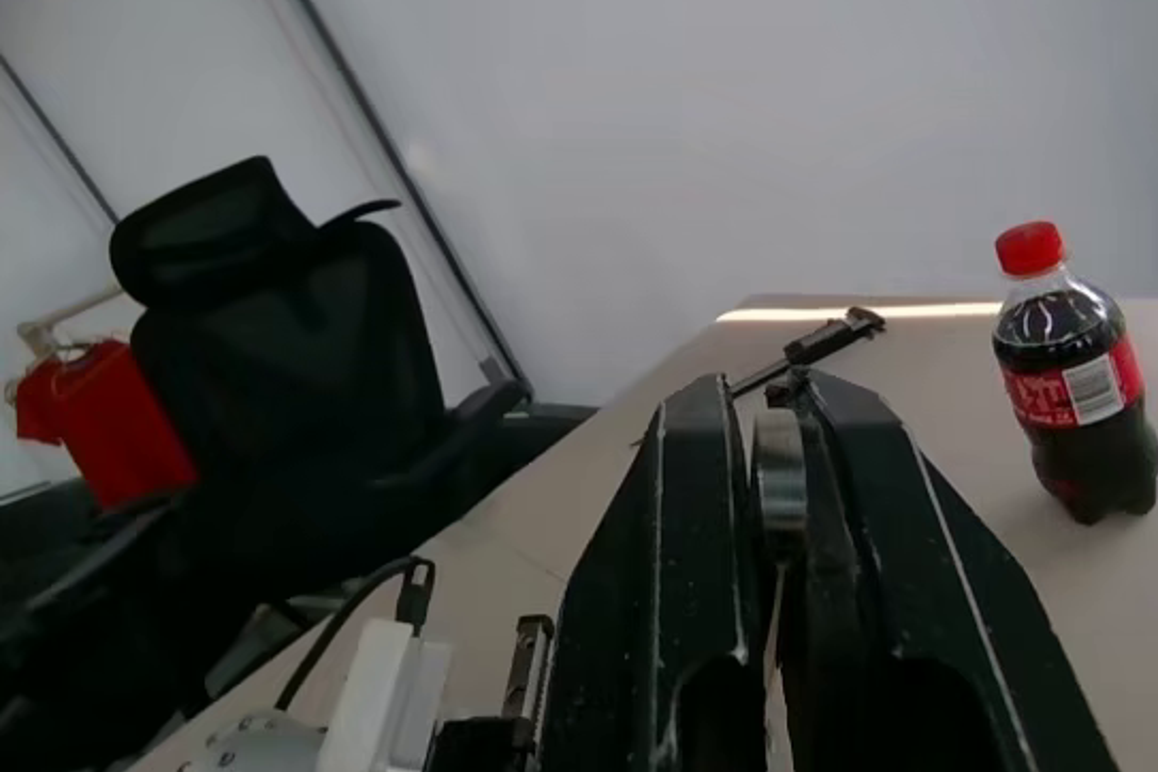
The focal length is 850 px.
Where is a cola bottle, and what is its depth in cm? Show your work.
Location: (1063, 346)
Endpoints: (1024, 224), (1114, 511)
Apparent span = sqrt((1114 - 1024)**2 + (511 - 224)**2) = 301 px
Real span ~ 14.4 cm
Distance from the camera = focal length * real span / apparent span = 850 * 14.4 / 301 = 40.7 cm
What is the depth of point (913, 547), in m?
0.07
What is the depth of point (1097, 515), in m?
0.40
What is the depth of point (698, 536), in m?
0.07
